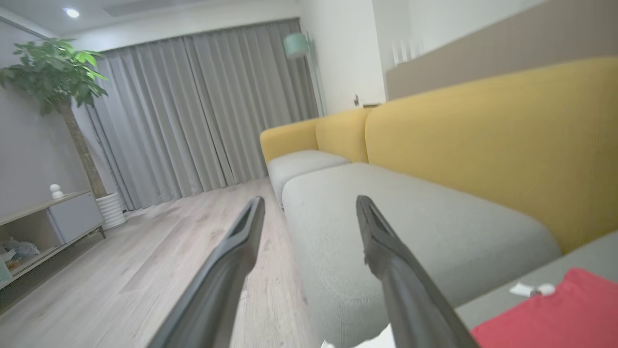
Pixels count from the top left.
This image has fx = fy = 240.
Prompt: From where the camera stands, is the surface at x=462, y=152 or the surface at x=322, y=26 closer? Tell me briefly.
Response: The surface at x=462, y=152 is nearer the lens.

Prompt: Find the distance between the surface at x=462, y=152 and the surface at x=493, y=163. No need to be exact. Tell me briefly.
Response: Approximately 0.12 m.

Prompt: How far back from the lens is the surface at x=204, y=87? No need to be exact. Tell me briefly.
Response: Close to 3.14 m.

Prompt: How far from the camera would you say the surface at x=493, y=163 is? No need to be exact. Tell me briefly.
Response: Close to 0.69 m.

